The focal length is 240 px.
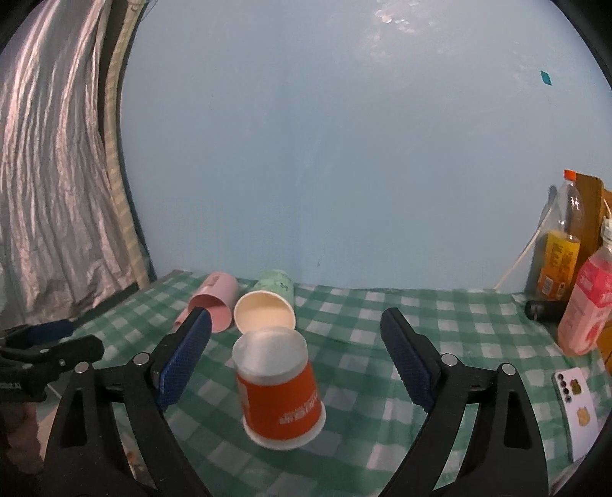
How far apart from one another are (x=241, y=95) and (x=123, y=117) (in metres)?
0.439

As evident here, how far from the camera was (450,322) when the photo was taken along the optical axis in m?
0.394

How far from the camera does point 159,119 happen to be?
0.488 m

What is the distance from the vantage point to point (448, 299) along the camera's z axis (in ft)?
1.490

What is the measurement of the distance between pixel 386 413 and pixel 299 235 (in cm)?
39.0

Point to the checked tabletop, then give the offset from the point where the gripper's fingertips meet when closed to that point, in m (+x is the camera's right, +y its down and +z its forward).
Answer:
(383, 382), offset (0.129, 0.167, 0.171)

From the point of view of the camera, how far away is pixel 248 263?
583 millimetres

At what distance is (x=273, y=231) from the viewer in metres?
0.533

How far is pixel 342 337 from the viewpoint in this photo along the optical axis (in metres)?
0.408

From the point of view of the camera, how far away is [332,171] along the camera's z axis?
0.452 m

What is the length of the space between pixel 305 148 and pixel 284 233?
19.3 cm

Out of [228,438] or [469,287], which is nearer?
[228,438]

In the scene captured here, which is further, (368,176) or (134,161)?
(134,161)

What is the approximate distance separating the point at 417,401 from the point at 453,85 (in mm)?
527

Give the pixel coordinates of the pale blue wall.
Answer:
[386, 17]

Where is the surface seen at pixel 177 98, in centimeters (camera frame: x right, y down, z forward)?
(-30.5, -38.5, 45.5)

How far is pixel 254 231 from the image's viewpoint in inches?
21.45

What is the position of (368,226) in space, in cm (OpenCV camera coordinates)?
(14.9, -4.6, 47.6)

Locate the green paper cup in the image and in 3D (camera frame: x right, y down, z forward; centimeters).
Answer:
(267,306), at (-5.1, 9.7, 39.3)

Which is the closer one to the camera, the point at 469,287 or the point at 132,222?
the point at 469,287
